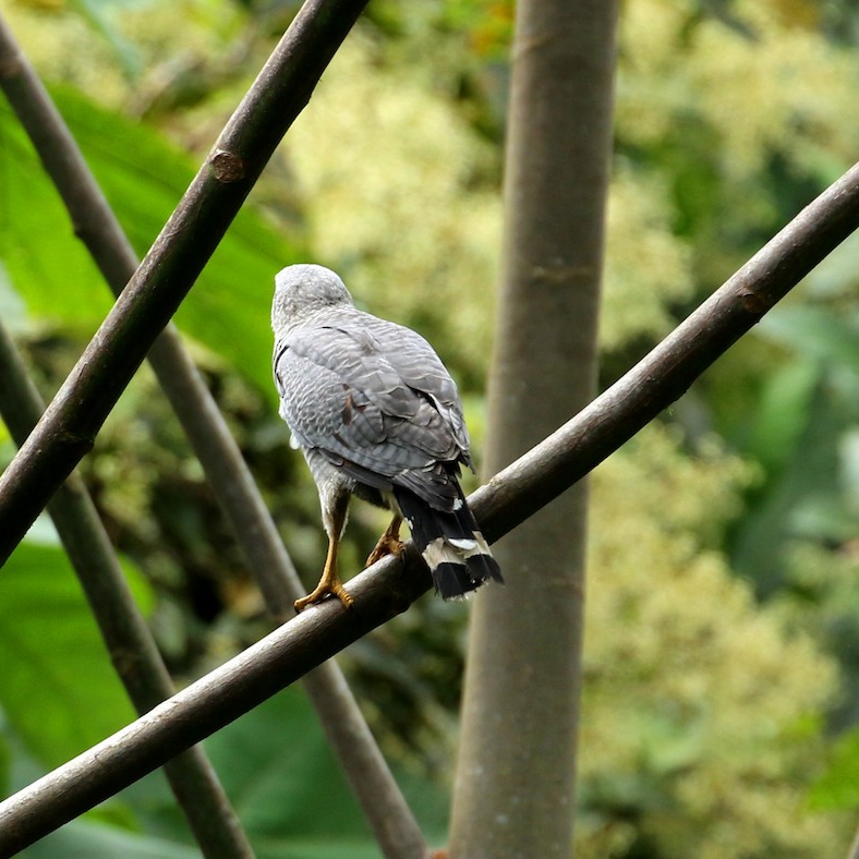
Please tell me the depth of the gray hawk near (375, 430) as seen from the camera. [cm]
around 177.7 centimeters
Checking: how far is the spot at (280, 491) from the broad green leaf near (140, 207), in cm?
around 75.9 centimeters
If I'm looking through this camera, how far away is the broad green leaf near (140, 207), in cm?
around 249.3 centimeters
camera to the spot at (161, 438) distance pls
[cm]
around 307.3 centimeters
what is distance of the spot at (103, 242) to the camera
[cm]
around 184.9 centimeters
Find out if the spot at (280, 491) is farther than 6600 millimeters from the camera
no
